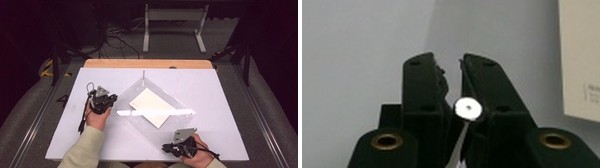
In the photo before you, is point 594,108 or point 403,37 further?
point 403,37

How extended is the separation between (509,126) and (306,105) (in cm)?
12.8

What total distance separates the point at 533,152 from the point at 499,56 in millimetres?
136

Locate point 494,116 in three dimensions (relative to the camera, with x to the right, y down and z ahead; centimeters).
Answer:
(1.0, 0.7, 8.2)

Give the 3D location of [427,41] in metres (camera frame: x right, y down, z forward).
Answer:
(-0.014, -0.024, 0.210)

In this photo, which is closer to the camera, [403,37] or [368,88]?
[368,88]

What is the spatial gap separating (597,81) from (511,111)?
0.124m

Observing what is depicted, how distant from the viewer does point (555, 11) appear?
0.234m

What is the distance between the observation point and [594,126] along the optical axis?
0.611 feet

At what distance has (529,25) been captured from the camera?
0.224 metres

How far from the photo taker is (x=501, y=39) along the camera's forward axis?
0.709ft

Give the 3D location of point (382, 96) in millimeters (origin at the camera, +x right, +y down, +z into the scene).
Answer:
(-36, 7, 185)

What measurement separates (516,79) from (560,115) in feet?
0.095

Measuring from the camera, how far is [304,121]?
0.173 m

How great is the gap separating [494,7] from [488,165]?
0.531 feet

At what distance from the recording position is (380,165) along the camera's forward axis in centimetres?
6.8

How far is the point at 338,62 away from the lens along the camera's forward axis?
196mm

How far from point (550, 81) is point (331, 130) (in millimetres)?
116

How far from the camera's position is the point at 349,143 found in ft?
0.551

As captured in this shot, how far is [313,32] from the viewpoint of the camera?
0.208 meters
